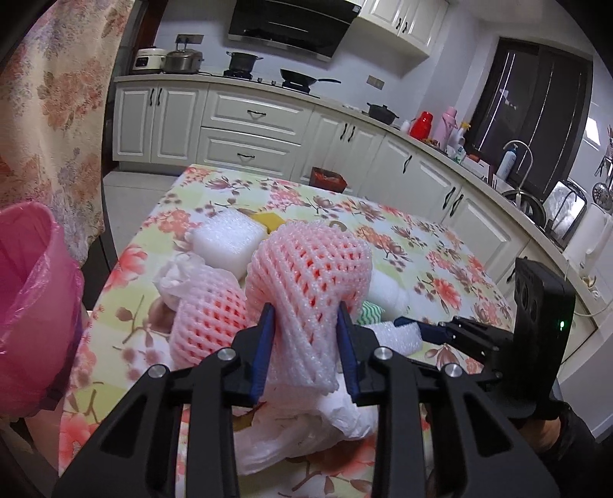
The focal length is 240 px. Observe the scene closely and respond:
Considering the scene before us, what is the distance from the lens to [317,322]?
10.6cm

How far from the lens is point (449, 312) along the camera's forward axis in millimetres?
340

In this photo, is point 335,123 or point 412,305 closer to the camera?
point 412,305

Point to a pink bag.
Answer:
[31,307]

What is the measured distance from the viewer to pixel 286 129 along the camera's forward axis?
4.859 feet

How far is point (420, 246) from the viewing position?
487 millimetres

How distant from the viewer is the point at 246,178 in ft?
1.556

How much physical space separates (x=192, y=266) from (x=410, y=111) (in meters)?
2.070

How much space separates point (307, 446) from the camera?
12.4 centimetres

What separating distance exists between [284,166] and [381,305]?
1.576 m

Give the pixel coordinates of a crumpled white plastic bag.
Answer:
(307, 425)

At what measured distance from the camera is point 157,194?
1329mm

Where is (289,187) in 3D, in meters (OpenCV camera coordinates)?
(-0.035, -0.139, 0.498)

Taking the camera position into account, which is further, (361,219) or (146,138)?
(146,138)

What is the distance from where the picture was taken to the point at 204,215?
0.337 m

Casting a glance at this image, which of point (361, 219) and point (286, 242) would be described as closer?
point (286, 242)

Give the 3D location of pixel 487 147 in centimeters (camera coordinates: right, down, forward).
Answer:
(145.0, -83.4, 132.8)

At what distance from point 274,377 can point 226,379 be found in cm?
4.4

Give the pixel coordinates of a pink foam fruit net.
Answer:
(310, 284)

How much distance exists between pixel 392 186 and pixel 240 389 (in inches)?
63.43
